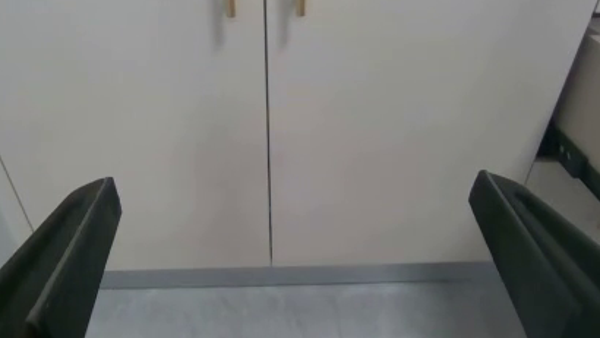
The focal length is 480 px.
The spot at x=344, y=202 further away than the cabinet doors at x=410, y=89? True or false?
Answer:
True.
So which is further, the spot at x=409, y=283 or the spot at x=79, y=100?
Answer:
spot at x=409, y=283
the spot at x=331, y=81 further than 90 cm from cam
True or false?
Answer:
False.
For the spot at x=360, y=183 and the spot at x=498, y=38, which is farther from the camera?
Answer:
spot at x=360, y=183
how far the spot at x=409, y=283 from the cabinet doors at x=410, y=89
(in cm)
Answer:
46.1
Work out how far the spot at x=498, y=38 is from the spot at x=331, y=81. (in cm)
Answer:
21.1
How far apart are the spot at x=79, y=100 and the spot at x=360, y=183 in real space, point to point in cm?
Answer:
42.3
